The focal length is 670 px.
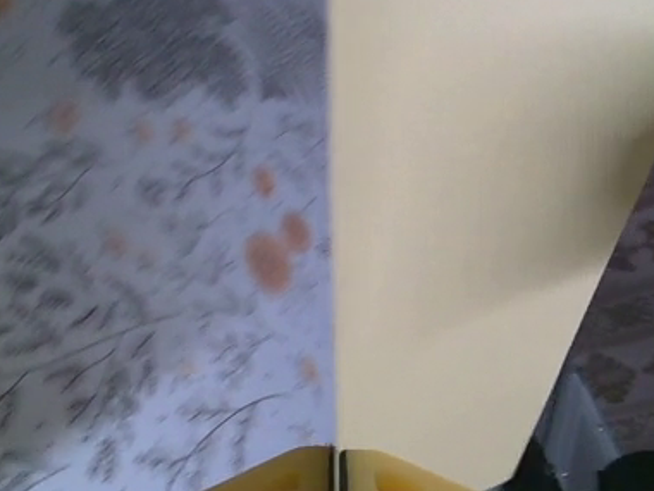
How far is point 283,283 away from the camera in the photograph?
40.4cm

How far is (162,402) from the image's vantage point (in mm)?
305

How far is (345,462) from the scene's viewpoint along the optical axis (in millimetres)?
84

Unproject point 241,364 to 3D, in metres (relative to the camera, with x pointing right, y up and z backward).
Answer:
(-0.045, -0.062, -0.353)

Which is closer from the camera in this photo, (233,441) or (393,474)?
(393,474)

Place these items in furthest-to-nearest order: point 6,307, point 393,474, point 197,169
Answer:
point 197,169 → point 6,307 → point 393,474

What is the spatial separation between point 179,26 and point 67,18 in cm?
8.4

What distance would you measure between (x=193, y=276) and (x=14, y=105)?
0.117 metres

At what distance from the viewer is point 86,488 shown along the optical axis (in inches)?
10.35

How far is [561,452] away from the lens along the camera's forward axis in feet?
2.152

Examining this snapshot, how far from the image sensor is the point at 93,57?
0.342m

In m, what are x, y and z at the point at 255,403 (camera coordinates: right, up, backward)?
(-0.037, -0.083, -0.352)

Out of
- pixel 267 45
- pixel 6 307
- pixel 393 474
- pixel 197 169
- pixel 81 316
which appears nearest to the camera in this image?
pixel 393 474

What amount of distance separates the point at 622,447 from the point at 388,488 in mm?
826

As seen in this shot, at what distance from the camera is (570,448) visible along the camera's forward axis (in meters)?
0.680

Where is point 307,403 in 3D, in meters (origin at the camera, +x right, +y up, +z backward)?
(-0.011, -0.090, -0.384)

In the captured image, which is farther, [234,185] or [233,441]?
[234,185]

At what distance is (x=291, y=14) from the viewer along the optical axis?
0.525 meters

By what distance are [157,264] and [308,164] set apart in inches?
6.80

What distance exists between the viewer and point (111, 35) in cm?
35.8

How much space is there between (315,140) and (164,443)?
10.27 inches

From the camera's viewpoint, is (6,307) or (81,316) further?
(81,316)

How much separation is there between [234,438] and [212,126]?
0.181 m
